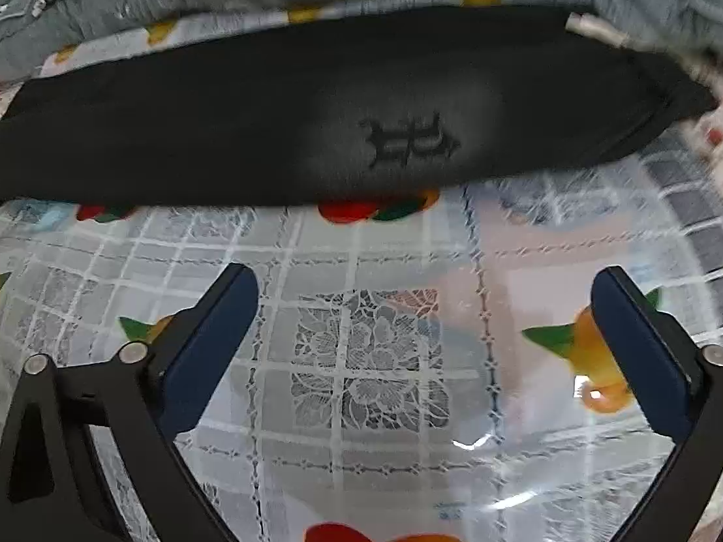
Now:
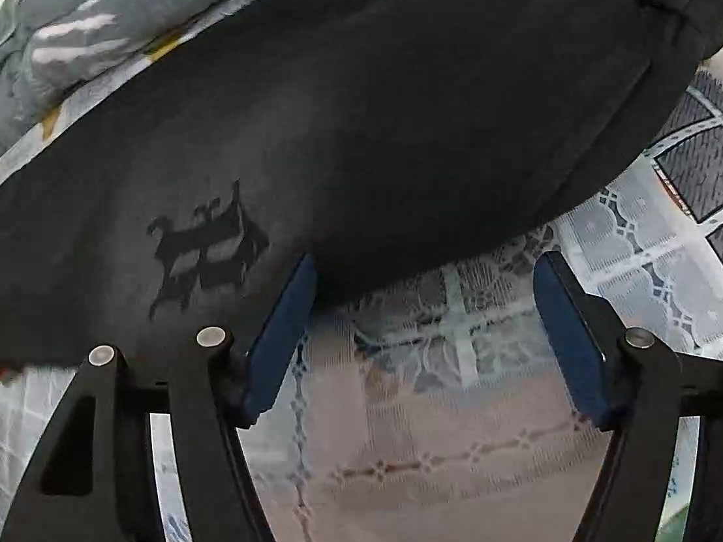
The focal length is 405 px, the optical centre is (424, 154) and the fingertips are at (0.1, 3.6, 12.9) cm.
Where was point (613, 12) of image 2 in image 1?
[639, 88]
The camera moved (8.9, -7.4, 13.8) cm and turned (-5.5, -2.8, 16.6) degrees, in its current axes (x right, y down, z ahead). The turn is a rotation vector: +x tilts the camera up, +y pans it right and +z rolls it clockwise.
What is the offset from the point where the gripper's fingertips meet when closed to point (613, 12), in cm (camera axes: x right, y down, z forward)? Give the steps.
Match in image 1: (639, 88)
Lens distortion: too large to triangulate
Estimated depth ~ 14.2 cm
Right of the camera ~ 7.6 cm
Down from the camera ~ -5.7 cm
Offset = (right, down, depth) - fingertips = (7.6, -5.7, 14.2) - (0.1, 3.6, 12.9) = (7.5, -9.3, 1.3) cm
Is that point where the fingertips would close? no
